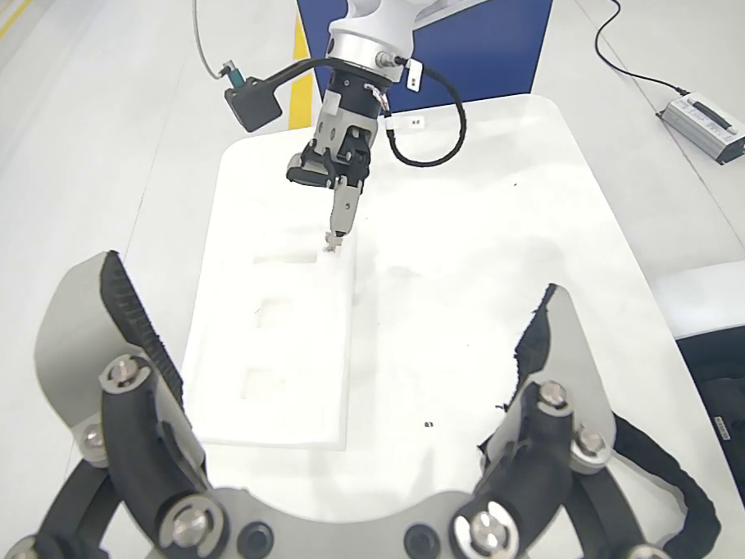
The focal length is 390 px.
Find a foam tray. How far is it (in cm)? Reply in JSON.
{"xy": [273, 350], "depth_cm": 47.7}
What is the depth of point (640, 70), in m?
1.51
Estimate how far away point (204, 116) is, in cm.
180.5
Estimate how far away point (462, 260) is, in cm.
53.2
